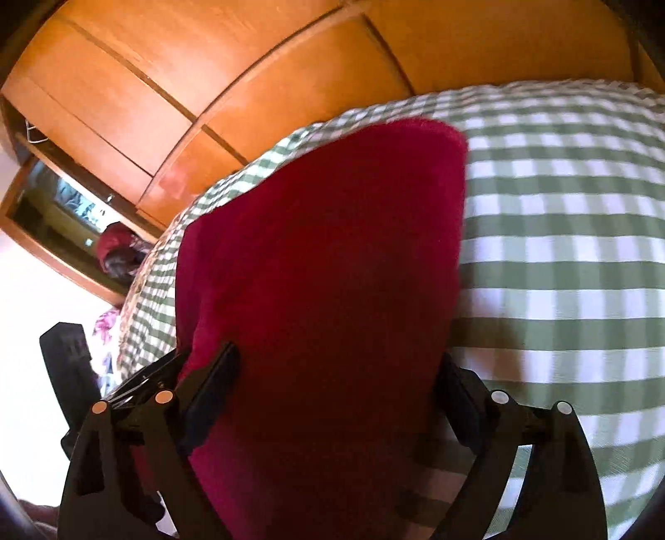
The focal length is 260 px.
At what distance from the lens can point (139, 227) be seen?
54.41 inches

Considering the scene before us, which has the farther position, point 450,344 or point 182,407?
point 450,344

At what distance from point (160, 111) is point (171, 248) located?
0.342m

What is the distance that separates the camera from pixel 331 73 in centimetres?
29.9

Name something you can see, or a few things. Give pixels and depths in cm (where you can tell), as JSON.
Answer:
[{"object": "garment", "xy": [324, 270], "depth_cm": 12.4}, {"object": "checked cover", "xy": [561, 249]}]

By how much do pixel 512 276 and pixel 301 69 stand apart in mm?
403

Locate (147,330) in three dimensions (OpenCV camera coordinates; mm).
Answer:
(-357, 95, 401)

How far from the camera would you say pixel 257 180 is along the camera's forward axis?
0.376 m

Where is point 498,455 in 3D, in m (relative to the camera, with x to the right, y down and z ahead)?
(0.043, 0.045, 0.045)

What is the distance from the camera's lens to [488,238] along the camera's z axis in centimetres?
12.2

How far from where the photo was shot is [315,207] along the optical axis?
149 mm

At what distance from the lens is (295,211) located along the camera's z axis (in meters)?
0.157

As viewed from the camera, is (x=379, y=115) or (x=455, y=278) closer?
(x=455, y=278)

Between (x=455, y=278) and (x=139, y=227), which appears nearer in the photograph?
(x=455, y=278)

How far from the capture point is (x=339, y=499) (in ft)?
0.262

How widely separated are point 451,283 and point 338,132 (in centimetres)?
27.8

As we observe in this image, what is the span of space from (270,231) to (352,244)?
2.46 inches

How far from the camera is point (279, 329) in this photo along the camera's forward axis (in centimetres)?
12.1
